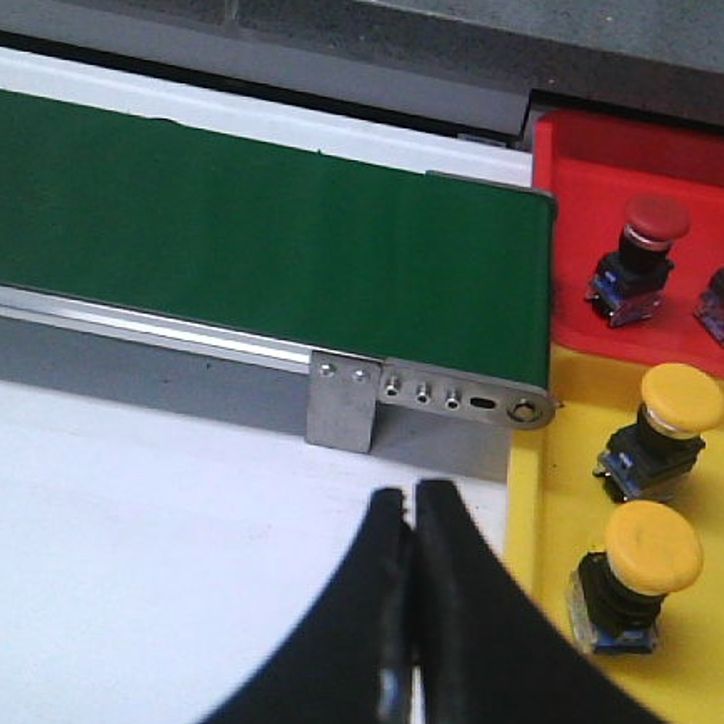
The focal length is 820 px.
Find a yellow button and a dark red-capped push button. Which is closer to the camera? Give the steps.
Yellow button: pixel (654, 553), depth ≈ 31.0 cm
Dark red-capped push button: pixel (654, 217), depth ≈ 45.7 cm
Comparison: 31.0 < 45.7
Answer: yellow button
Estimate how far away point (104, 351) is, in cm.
44.5
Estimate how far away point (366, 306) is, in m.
0.393
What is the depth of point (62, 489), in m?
0.384
